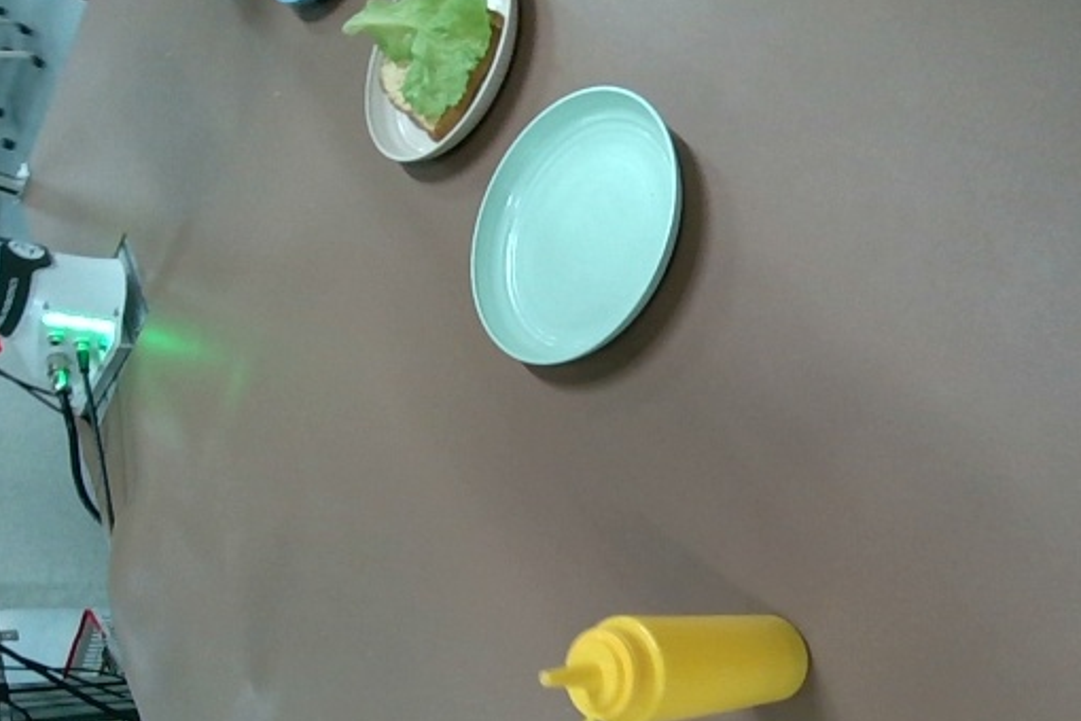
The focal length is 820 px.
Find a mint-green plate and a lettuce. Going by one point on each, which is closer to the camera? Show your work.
Mint-green plate: at (579, 217), depth ≈ 59.5 cm
Lettuce: at (433, 32), depth ≈ 67.7 cm
Depths: 59.5 < 67.7
Closer: mint-green plate
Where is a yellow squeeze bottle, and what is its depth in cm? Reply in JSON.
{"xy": [636, 673], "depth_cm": 34.1}
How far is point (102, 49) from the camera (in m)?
1.376
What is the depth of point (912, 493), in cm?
42.4
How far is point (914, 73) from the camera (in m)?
0.453
